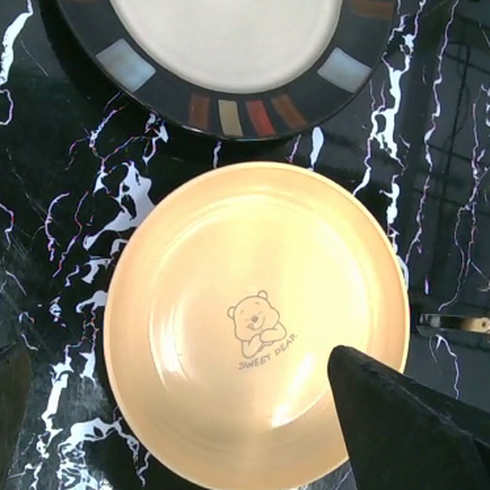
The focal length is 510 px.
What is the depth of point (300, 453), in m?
0.32
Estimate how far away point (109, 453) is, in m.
0.31
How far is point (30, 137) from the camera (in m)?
0.29
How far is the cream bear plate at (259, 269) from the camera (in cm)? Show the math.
True size: about 19.5 cm
Edges: (166, 465), (339, 187)
Size in the image = sqrt((339 - 166)^2 + (465 - 187)^2) = 327 px
Distance from the camera = focal length * true size / size in the image = 510 * 19.5 / 327 = 30.4 cm
